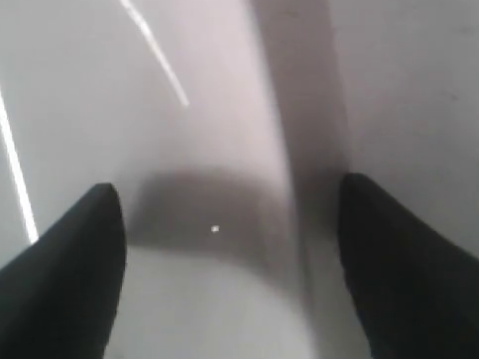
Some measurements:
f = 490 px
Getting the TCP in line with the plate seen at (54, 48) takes 0.039 metres left and 0.045 metres up.
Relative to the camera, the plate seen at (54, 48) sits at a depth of 0.117 metres.
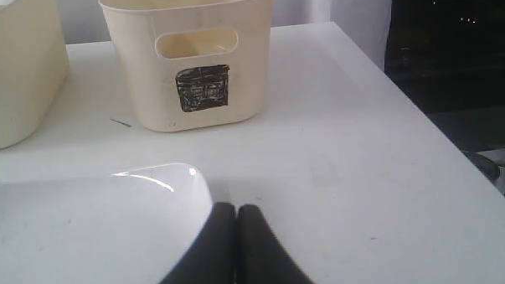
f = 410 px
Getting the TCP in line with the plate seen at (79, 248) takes 0.122 metres left and 0.139 metres down.
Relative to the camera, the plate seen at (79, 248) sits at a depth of 0.331 metres.
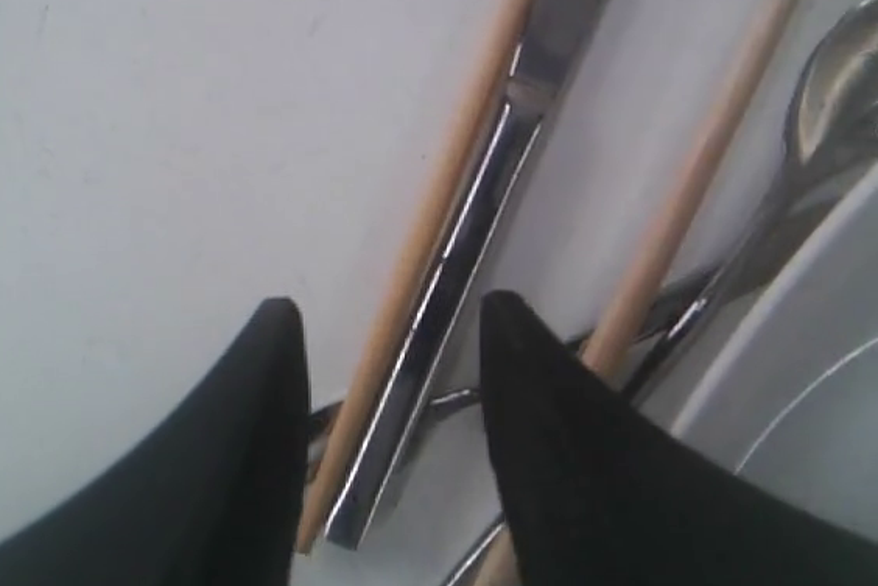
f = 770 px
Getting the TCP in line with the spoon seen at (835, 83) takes 0.102 metres right and 0.035 metres up.
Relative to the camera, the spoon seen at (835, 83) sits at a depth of 0.171 metres.
